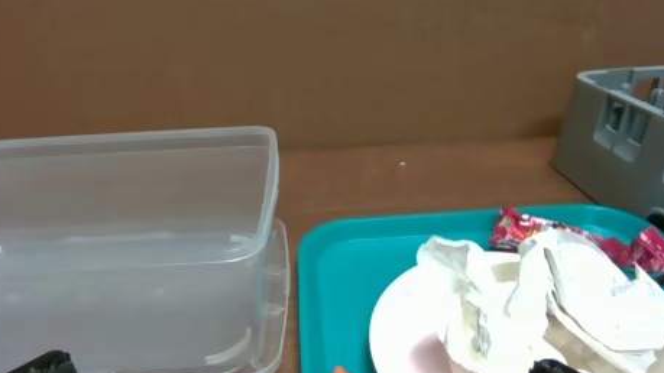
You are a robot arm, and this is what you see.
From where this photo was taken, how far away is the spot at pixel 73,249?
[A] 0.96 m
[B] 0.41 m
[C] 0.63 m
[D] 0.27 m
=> [B]
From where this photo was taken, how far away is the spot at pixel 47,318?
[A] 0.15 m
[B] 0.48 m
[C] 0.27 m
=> [C]
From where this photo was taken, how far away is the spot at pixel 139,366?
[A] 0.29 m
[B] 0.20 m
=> [A]
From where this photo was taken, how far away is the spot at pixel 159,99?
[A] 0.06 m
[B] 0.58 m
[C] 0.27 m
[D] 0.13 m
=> [B]
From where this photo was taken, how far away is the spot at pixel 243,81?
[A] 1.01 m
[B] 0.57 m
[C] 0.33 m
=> [B]
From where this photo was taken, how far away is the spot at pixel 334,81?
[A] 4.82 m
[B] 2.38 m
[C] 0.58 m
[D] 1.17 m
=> [C]
